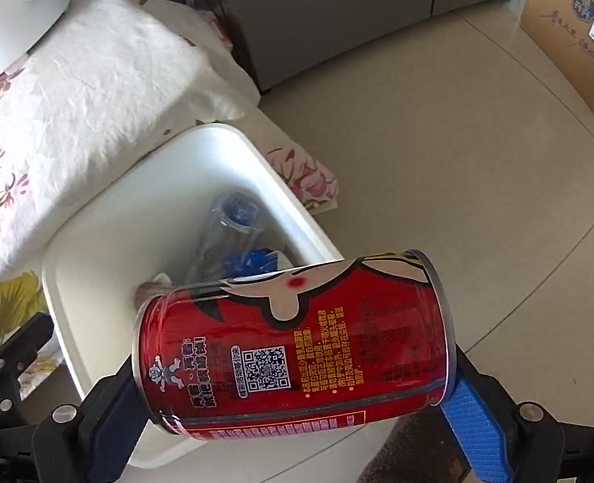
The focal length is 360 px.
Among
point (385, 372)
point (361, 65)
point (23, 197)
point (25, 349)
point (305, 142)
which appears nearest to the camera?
point (385, 372)

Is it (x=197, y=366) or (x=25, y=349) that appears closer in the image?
(x=197, y=366)

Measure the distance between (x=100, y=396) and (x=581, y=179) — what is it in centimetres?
71.7

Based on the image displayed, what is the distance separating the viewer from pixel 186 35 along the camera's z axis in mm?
410

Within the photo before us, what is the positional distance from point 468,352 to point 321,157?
0.366 m

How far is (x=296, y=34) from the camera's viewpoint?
1.599ft

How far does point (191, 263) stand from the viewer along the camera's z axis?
40.9 cm

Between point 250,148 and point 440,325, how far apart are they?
218mm

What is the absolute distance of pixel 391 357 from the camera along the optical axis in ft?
0.276

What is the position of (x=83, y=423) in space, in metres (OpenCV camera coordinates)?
(-0.051, 0.044, 0.066)

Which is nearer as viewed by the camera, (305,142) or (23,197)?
(23,197)

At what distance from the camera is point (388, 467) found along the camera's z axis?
1.099 ft

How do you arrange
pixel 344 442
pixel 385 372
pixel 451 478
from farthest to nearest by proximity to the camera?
pixel 344 442 → pixel 451 478 → pixel 385 372

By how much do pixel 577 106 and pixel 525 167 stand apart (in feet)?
0.853

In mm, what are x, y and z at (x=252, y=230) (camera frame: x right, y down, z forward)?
(-43, -10, 342)

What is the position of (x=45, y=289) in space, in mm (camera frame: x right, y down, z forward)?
(-219, 42, 252)

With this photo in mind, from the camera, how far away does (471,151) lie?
0.529 meters

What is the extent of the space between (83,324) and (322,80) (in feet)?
1.828

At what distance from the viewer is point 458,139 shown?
539 mm

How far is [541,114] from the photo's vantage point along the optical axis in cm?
54.0

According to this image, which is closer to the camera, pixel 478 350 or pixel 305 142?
pixel 478 350

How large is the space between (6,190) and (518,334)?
63.5 centimetres

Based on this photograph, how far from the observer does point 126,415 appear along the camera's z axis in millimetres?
80
